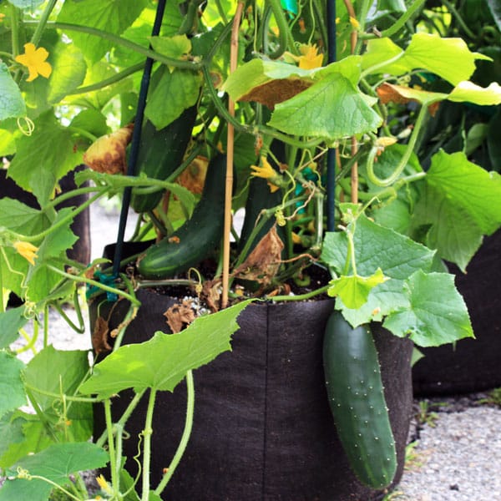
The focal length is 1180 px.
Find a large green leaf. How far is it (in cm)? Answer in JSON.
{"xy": [164, 356], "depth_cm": 118.5}
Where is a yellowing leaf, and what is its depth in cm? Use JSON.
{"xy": [356, 288], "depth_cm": 125.6}
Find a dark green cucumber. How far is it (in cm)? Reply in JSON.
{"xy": [358, 402], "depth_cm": 133.5}
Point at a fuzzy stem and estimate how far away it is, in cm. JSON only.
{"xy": [183, 437], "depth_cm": 128.9}
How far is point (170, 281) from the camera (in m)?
1.449
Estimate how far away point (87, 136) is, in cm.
157.7
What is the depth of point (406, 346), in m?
1.519
